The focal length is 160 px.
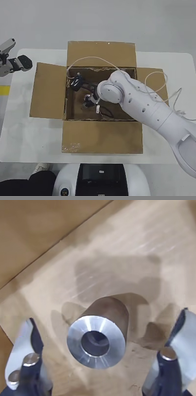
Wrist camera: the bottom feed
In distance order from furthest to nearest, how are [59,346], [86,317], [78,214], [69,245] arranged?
[59,346]
[69,245]
[78,214]
[86,317]

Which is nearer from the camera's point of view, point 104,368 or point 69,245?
point 104,368

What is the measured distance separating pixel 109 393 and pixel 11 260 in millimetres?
155

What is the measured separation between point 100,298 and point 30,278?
71 mm

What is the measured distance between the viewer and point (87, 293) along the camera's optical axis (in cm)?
14.3

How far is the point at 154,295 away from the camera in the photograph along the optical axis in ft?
0.42

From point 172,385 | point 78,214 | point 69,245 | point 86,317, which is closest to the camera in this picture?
point 172,385

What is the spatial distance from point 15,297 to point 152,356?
14.6cm

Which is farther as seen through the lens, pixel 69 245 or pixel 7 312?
pixel 7 312

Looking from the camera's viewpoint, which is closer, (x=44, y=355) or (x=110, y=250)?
(x=110, y=250)

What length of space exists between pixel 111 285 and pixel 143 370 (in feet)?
0.29

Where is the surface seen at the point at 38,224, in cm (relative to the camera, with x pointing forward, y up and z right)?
(10.0, 4.4, -3.6)

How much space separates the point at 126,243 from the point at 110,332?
0.07 meters

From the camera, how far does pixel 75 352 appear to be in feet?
0.33

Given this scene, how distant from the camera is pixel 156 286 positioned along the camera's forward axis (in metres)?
0.13

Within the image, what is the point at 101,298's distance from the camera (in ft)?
0.45

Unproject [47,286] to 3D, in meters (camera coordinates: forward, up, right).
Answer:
(0.152, 0.010, -0.047)

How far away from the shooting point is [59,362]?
16.7cm

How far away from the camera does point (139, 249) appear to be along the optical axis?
0.409 ft

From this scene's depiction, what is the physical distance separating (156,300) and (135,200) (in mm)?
76

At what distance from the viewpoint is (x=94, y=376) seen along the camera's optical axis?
0.524ft

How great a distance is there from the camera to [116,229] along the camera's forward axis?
0.13m

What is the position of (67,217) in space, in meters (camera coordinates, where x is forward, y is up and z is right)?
(0.110, 0.053, -0.021)
